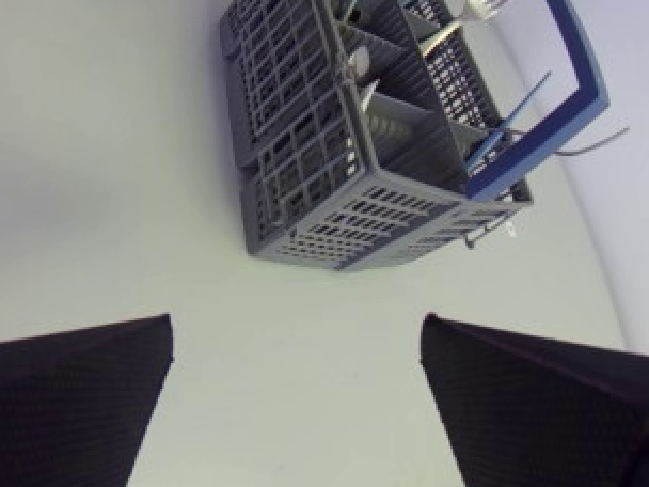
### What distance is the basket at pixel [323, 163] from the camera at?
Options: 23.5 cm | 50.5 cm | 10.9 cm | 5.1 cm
23.5 cm

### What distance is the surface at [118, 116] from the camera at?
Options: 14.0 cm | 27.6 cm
27.6 cm

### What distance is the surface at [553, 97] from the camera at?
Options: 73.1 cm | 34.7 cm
73.1 cm

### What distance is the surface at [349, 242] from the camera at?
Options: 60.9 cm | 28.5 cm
28.5 cm

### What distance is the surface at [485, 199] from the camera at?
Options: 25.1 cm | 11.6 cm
25.1 cm

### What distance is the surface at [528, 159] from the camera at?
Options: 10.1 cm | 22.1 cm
22.1 cm

